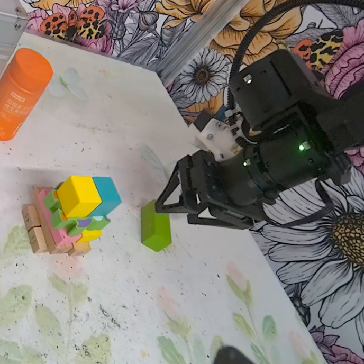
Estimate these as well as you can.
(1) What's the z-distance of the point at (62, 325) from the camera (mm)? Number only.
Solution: 362
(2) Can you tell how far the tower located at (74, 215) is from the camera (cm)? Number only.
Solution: 36.0
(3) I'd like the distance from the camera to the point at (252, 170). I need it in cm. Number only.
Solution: 45.4
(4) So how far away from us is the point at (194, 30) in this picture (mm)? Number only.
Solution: 915
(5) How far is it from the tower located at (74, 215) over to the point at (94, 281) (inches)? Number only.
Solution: 4.0
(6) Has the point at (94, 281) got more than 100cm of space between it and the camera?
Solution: No.
